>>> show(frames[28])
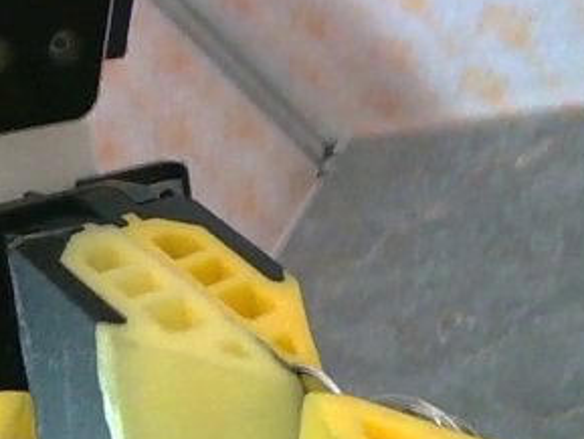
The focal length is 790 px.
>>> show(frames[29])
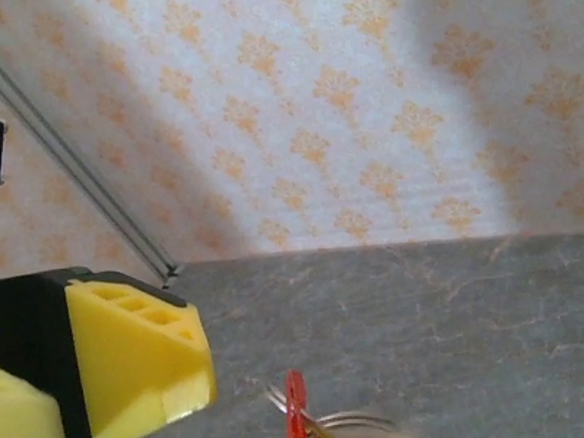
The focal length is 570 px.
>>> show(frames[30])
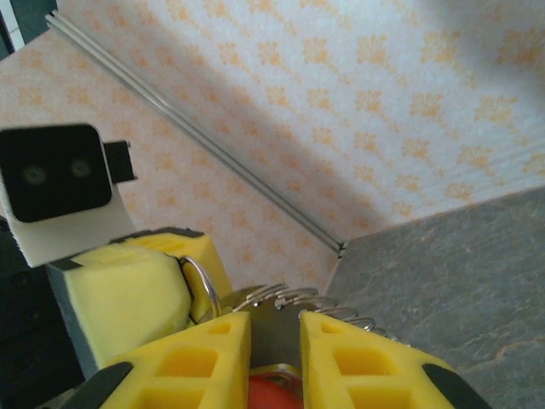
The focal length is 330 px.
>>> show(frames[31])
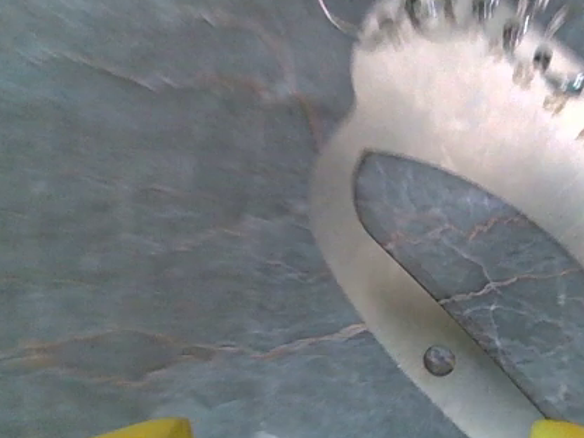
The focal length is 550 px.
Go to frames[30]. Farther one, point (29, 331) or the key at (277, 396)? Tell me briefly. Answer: I'd go with point (29, 331).
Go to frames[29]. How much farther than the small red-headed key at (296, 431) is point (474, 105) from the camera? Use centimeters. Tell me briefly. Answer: Approximately 48.6 centimetres.
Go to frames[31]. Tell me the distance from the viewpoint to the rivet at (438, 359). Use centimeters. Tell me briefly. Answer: Somewhere near 13.6 centimetres.
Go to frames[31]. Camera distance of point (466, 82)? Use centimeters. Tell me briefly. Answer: Roughly 13.4 centimetres from the viewpoint.
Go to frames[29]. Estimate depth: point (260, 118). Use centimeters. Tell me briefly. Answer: The camera is 70.3 centimetres from point (260, 118).
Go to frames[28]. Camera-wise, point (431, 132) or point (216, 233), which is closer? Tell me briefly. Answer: Point (216, 233).
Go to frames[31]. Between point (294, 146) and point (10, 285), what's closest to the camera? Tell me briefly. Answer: The closer one is point (294, 146).
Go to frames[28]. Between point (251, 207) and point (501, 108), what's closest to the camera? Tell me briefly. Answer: It's point (501, 108).
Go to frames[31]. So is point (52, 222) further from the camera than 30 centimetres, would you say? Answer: no
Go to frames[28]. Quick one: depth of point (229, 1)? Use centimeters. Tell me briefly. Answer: Roughly 87.5 centimetres from the viewpoint.
